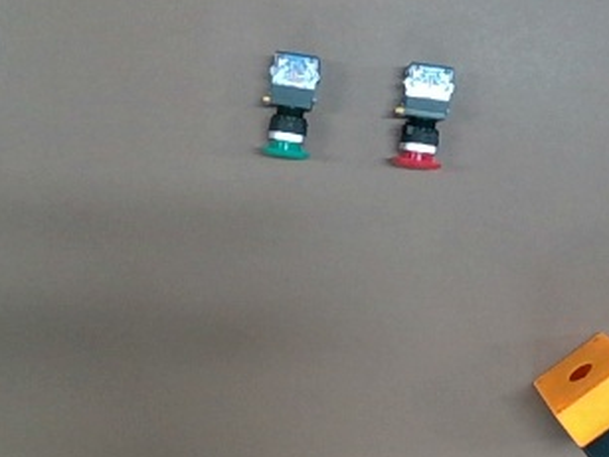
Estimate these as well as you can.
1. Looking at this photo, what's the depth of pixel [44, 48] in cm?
61.1 cm
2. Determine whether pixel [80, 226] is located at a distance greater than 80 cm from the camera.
no
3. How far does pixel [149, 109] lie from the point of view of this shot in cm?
61.4 cm
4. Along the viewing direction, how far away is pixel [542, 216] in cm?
60.8 cm
